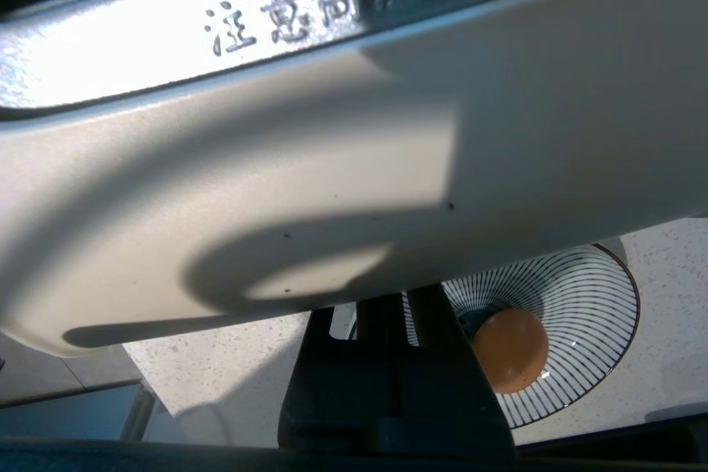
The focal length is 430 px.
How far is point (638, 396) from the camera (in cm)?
35.3
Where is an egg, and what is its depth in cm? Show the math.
Pixel: (512, 339)
Opposite edges: (495, 313), (530, 383)
Size in pixels = sqrt((530 - 495)^2 + (383 - 313)^2) = 78 px
Physical size: about 4.5 cm
Depth = focal length * physical size / size in pixels = 430 * 4.5 / 78 = 24.8 cm
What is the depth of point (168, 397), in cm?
32.2
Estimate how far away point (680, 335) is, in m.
0.314
